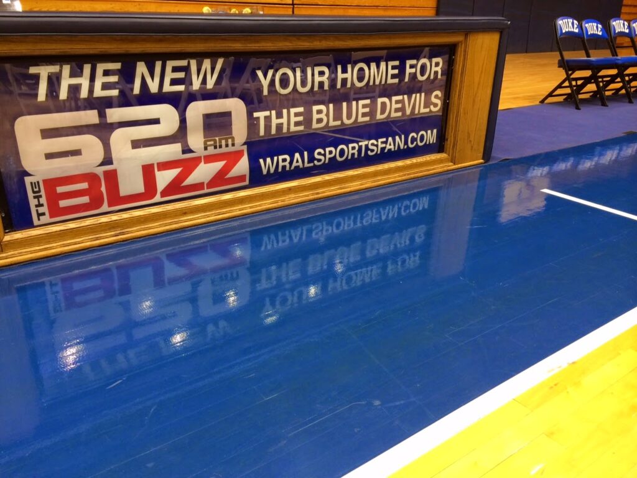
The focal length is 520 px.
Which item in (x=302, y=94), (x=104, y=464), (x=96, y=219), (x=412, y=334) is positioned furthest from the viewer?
(x=302, y=94)

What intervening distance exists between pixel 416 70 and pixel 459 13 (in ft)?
20.9

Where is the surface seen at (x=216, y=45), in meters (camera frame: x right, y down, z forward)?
(-0.41, -0.78, 2.08)

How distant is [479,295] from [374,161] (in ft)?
3.96

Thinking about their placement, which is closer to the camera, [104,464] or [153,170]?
[104,464]

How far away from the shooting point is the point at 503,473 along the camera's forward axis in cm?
114

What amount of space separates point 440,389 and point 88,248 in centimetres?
146

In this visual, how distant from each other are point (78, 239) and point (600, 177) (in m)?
2.87

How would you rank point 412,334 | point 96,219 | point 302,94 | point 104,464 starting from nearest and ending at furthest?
point 104,464 < point 412,334 < point 96,219 < point 302,94

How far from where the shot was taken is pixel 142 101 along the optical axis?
6.63 feet

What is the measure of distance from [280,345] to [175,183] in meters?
1.00

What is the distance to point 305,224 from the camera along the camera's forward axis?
235 centimetres

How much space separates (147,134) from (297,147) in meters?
0.72

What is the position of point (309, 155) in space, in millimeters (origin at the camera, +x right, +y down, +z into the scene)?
(-44, -413, 2549)

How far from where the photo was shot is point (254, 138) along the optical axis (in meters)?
2.35

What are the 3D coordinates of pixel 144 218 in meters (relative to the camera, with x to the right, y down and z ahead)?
(-0.73, -0.09, 2.16)

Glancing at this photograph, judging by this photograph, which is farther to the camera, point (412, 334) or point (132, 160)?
point (132, 160)

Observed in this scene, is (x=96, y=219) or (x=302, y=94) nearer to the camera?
(x=96, y=219)

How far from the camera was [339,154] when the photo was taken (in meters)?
2.65

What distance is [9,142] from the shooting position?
71.2 inches

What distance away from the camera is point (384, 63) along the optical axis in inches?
103

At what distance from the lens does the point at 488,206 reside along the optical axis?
2604mm

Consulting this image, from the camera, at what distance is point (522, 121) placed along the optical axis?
454 cm
